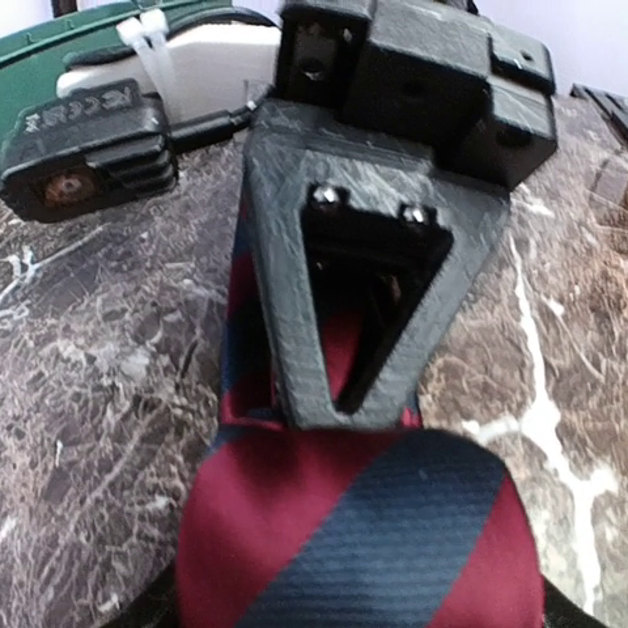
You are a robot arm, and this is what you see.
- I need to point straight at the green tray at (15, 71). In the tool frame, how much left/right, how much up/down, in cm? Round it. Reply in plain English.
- To line the gripper up with the green tray at (15, 71) in its own frame, it should move 21 centimetres left and 15 centimetres up.
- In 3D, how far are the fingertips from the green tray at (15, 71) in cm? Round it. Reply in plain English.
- The gap between the jaw tips and the green tray is about 31 centimetres.
